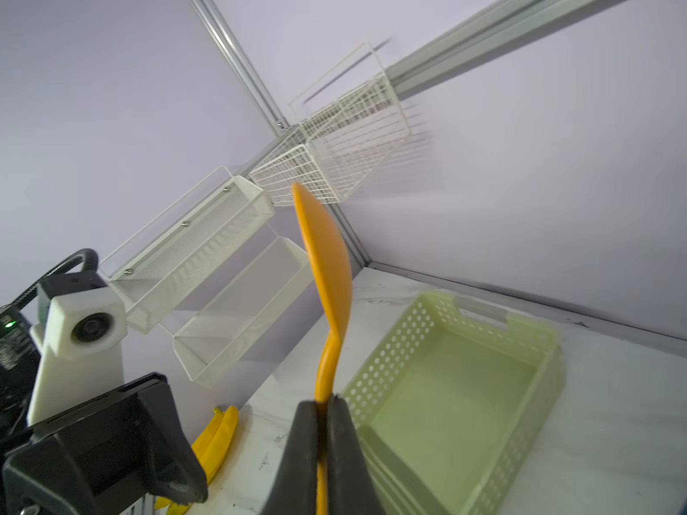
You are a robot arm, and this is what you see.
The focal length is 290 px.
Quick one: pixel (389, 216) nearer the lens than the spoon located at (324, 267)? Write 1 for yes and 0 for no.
0
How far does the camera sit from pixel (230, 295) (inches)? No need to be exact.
26 inches
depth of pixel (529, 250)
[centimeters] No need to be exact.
45 centimeters
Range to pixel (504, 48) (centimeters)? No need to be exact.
30 centimeters
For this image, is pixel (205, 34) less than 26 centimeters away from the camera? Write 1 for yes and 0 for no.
0
